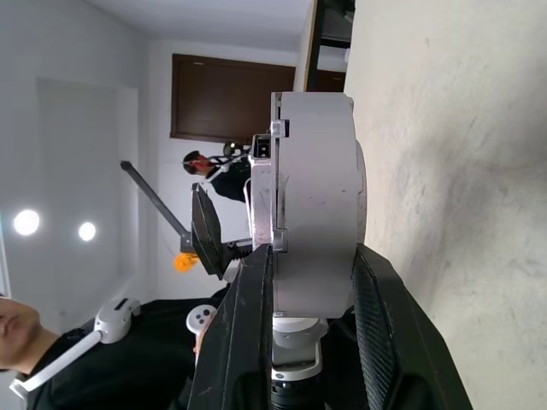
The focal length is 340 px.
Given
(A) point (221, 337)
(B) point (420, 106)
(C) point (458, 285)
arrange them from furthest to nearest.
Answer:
(B) point (420, 106)
(C) point (458, 285)
(A) point (221, 337)

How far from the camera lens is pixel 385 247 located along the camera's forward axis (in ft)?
1.25

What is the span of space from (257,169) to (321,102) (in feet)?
0.10

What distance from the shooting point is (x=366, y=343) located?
0.08 m

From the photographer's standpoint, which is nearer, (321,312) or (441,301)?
(321,312)

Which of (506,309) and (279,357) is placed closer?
(506,309)

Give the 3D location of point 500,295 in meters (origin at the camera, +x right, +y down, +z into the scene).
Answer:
(0.137, 0.054, 0.200)

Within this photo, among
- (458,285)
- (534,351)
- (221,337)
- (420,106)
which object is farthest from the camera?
(420,106)

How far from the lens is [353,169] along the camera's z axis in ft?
0.30

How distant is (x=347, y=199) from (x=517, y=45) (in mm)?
192

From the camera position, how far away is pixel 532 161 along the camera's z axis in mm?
183

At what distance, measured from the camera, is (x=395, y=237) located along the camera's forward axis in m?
0.36

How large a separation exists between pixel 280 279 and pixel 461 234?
19.8 centimetres

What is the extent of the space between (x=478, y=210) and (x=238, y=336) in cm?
21.8

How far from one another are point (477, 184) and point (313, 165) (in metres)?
0.19

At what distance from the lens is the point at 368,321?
0.254 feet

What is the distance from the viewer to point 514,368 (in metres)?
0.19

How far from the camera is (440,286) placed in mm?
269

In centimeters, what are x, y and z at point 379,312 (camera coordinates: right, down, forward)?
(2.4, 2.3, 7.4)

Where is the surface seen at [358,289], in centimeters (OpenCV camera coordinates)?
(2.3, 2.1, 8.6)

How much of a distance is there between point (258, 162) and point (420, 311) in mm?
63

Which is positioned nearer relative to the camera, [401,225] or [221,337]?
[221,337]

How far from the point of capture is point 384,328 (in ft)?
0.23
